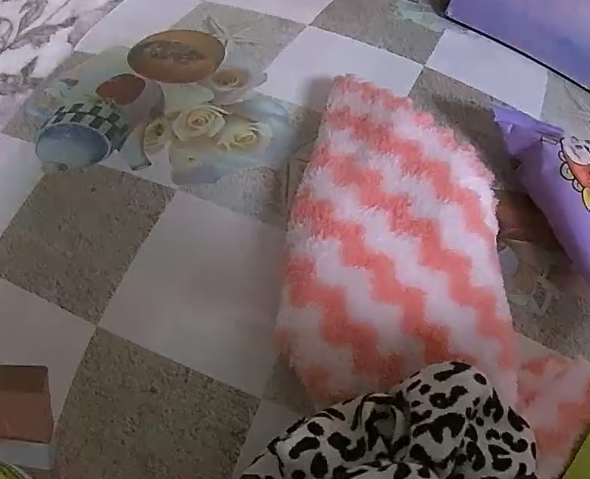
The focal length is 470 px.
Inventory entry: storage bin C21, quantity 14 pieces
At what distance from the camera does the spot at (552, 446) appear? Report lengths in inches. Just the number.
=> 4.4
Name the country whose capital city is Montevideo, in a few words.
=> Uruguay
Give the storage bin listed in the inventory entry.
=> C21
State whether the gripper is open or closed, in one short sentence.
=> No gripper can be made out in this photo, so its state can't be told.
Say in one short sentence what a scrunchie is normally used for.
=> It is normally used to tie back hair.
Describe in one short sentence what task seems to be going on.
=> The task isn't clear, but it may involve handling or tidying the soft items on the table.
